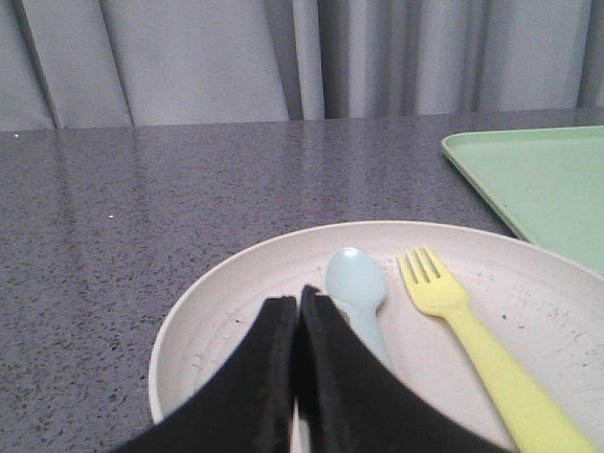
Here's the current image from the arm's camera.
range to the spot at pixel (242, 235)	13.8 inches
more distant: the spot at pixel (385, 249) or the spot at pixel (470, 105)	the spot at pixel (470, 105)
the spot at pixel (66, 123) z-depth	24.6 inches
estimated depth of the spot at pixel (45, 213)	15.6 inches
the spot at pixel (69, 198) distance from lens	16.7 inches
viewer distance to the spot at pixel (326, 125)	23.7 inches
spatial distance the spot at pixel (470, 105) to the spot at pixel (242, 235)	16.9 inches
